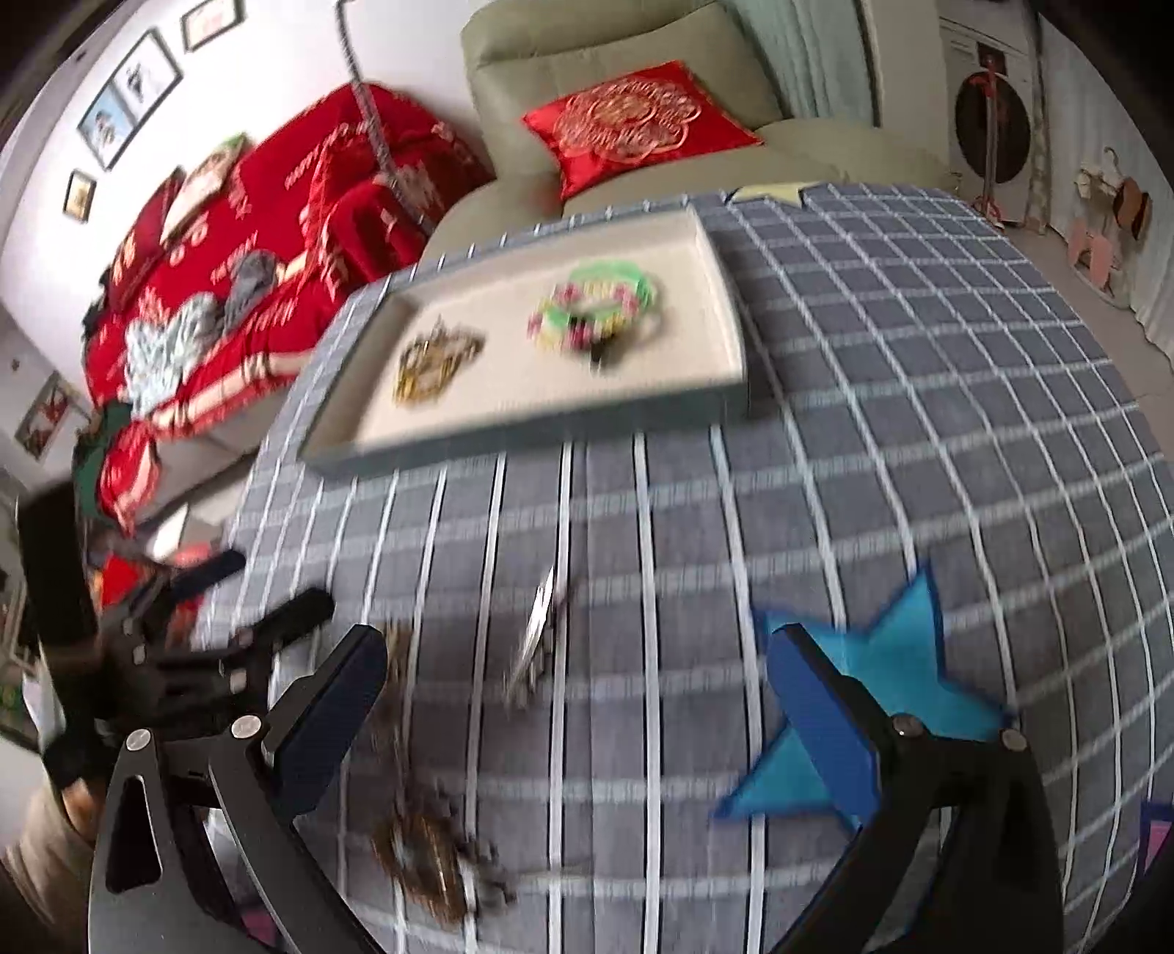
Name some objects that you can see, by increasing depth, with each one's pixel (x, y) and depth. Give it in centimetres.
1. silver hair clip: [534, 652]; 18.9 cm
2. white shallow box: [687, 368]; 24.5 cm
3. green bracelet: [599, 301]; 26.9 cm
4. gold bracelet: [428, 364]; 31.2 cm

